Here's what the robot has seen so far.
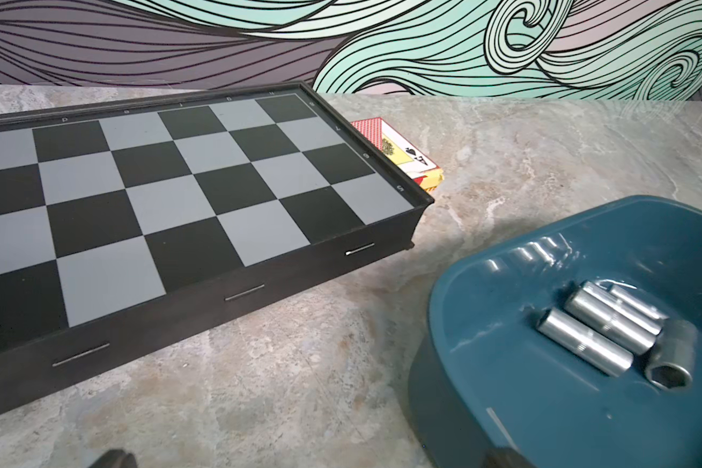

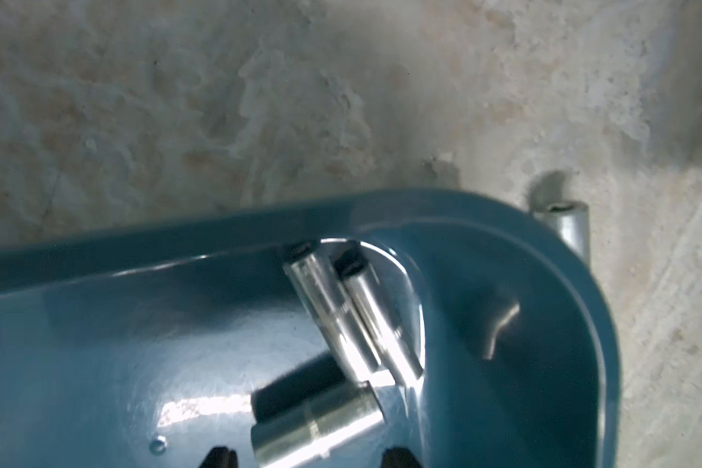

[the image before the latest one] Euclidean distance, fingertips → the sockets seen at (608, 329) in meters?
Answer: 0.240 m
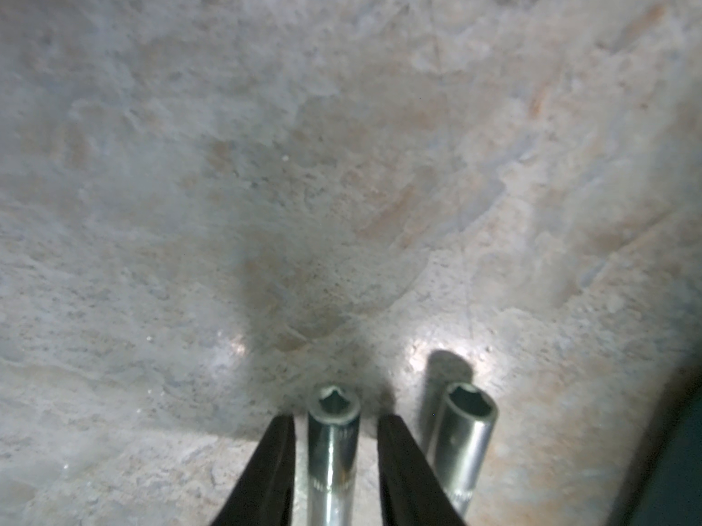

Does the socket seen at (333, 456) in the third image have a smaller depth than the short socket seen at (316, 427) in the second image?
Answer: Yes
